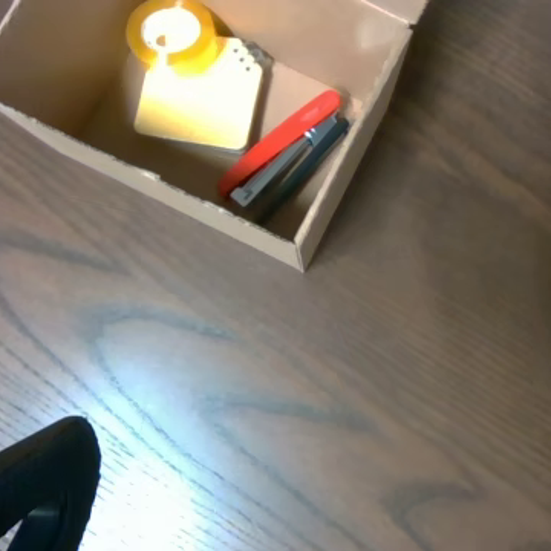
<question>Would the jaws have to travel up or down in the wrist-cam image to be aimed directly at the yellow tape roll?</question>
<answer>up</answer>
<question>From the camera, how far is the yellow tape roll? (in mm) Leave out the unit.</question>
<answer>331</answer>
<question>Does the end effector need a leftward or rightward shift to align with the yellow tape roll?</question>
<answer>left</answer>
